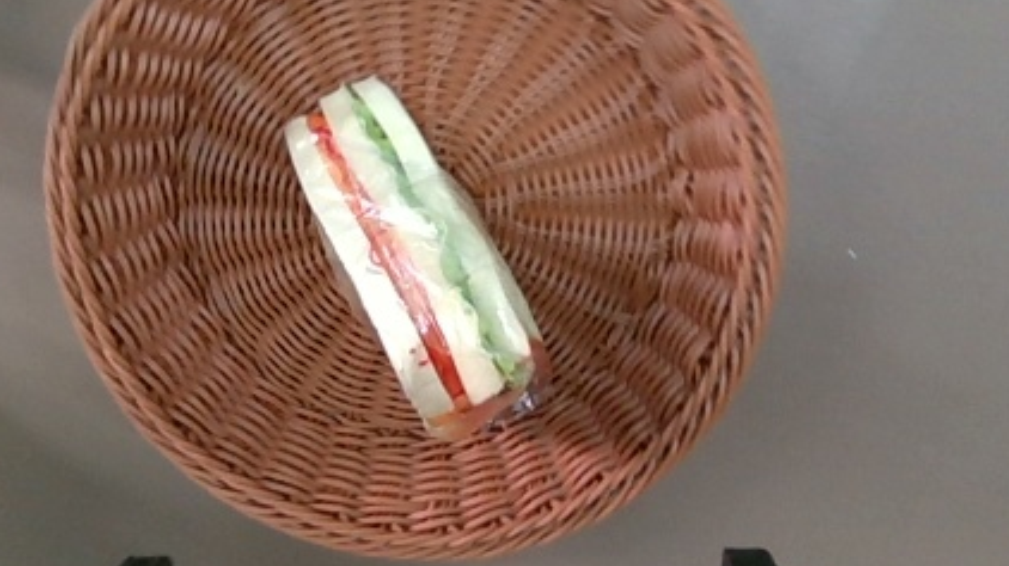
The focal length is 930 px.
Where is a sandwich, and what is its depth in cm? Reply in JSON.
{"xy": [417, 259], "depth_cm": 33.3}
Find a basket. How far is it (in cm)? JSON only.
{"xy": [194, 359], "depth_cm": 41.1}
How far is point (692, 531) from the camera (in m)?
0.449
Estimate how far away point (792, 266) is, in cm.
42.1
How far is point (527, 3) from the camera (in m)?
0.390
